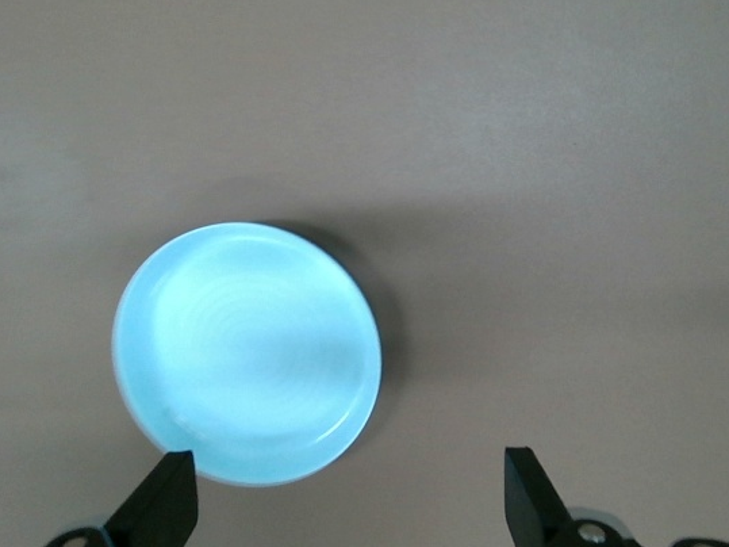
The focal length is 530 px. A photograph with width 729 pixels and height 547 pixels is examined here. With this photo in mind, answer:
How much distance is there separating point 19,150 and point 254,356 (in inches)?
8.56

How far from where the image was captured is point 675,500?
35.9 centimetres

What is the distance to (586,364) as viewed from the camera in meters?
0.349

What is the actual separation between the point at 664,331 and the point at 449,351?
0.143 metres

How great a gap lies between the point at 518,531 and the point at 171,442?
314 mm

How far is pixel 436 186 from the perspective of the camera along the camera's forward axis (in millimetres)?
340

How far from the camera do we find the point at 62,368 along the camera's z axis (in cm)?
39.8

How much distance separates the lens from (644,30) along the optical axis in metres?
0.307

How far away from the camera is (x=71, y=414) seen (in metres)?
0.404

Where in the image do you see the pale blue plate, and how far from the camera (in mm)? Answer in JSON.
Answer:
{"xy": [248, 354], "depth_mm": 378}

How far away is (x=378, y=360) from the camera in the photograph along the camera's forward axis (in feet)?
1.167

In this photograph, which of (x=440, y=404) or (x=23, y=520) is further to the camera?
(x=23, y=520)

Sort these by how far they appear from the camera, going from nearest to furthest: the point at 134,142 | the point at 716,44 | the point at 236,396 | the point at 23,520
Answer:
the point at 716,44 → the point at 134,142 → the point at 236,396 → the point at 23,520

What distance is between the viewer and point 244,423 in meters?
0.386

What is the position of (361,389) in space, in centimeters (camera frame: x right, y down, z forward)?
(-0.2, 8.1, 36.6)

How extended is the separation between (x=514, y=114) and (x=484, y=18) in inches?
2.41

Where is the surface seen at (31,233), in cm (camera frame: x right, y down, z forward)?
(-23.8, -2.9, 38.0)

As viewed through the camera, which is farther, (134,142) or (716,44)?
(134,142)
